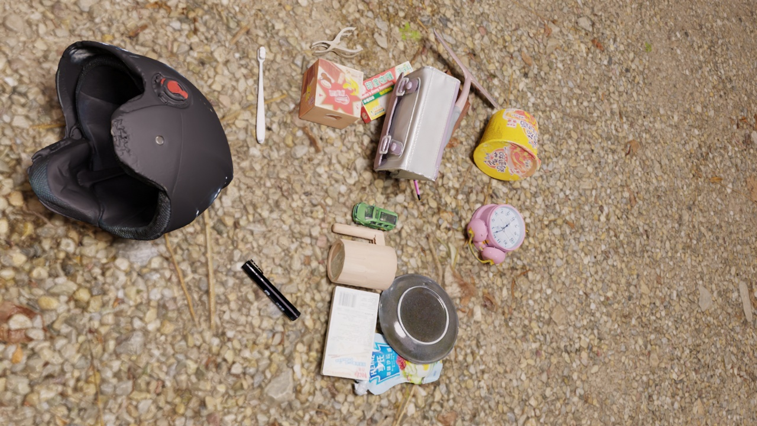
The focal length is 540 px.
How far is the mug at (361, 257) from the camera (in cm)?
100.0
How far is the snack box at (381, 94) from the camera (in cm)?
111.0
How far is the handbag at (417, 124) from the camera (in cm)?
103.5
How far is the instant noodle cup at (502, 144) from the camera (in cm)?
119.5
